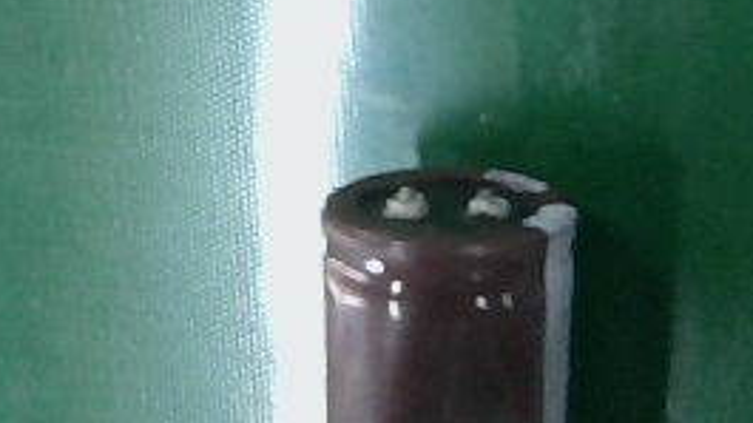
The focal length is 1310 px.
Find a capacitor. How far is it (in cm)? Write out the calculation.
Location: (450, 262)
Endpoints: (328, 410), (564, 410)
Span in the image = 564 - 328 = 236 px
Physical span: about 2.9 cm
Depth = focal length * physical span / span in the image = 1310 * 2.9 / 236 = 16.1 cm
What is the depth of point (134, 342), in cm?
20.1
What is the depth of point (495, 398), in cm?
15.4
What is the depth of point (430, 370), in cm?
15.2
